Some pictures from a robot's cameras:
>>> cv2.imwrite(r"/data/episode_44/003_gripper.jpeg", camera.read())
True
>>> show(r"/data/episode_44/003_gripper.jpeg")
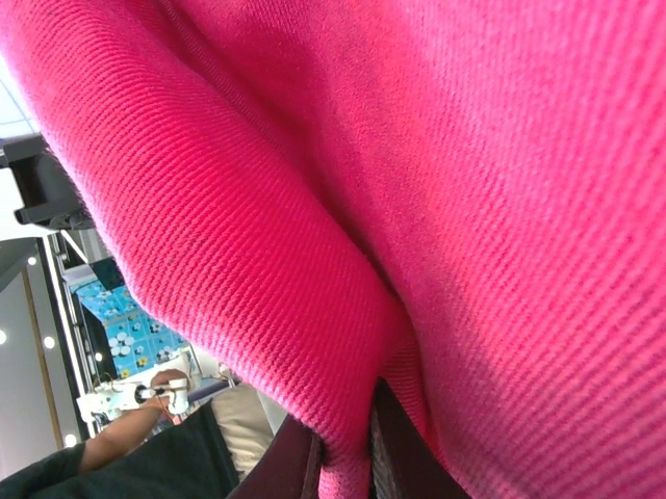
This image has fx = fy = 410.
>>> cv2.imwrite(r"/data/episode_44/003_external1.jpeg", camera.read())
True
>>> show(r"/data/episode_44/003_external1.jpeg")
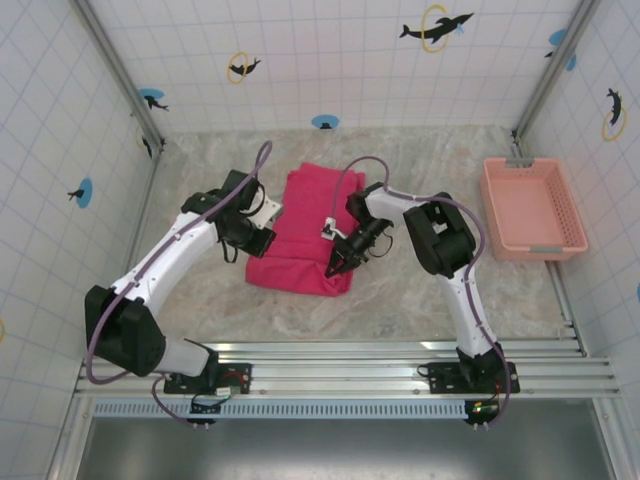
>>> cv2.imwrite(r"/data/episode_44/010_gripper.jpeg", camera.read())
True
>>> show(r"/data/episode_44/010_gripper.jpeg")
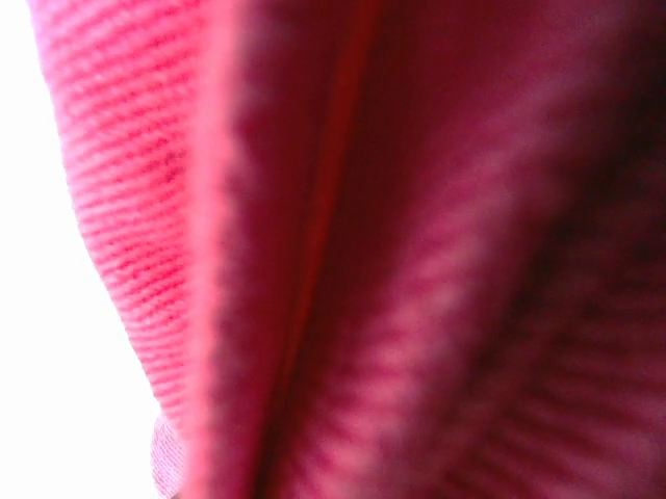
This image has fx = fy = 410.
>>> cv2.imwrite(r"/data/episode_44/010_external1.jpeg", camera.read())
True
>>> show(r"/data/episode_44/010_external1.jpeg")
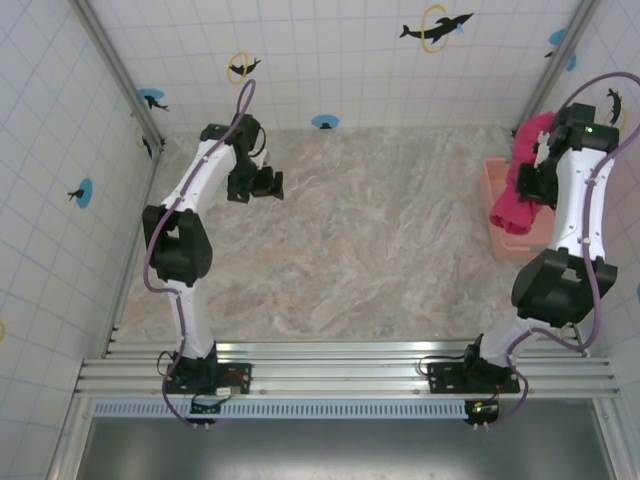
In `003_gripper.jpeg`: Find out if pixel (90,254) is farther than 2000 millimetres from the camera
yes

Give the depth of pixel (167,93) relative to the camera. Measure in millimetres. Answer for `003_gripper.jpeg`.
About 90 millimetres from the camera.

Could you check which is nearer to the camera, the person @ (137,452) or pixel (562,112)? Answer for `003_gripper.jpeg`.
Should be pixel (562,112).

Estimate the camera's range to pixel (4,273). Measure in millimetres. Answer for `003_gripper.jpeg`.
Pixel (4,273) sits about 755 millimetres away.

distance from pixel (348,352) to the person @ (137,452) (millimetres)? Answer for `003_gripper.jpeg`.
Roughly 953 millimetres in a straight line.

